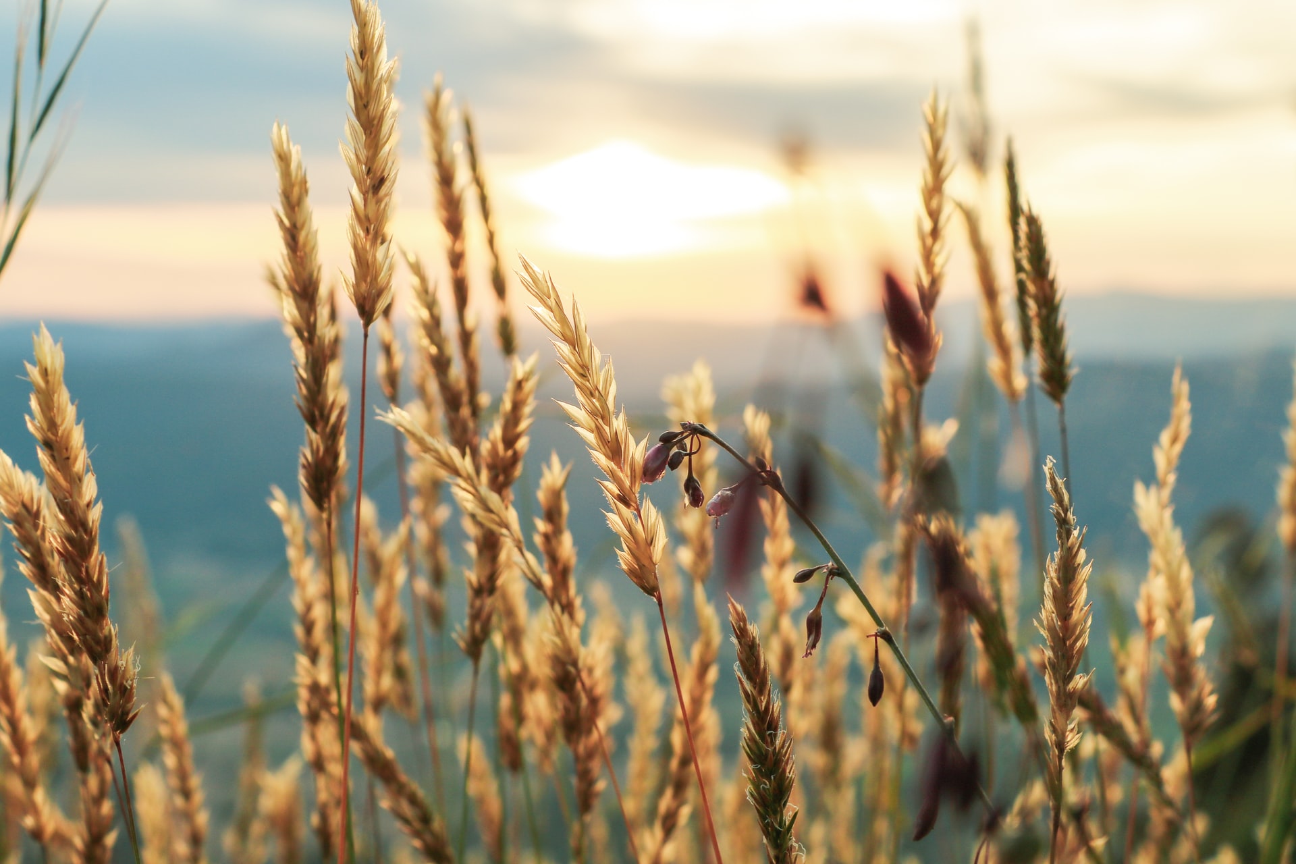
> How much does the wheat stalk at 79,535 measure along its longest side, in inches?
~3.2 inches
> Please report the distance between the lens and the dry golden grass at 1064,638. Use inches.
~9.1 inches
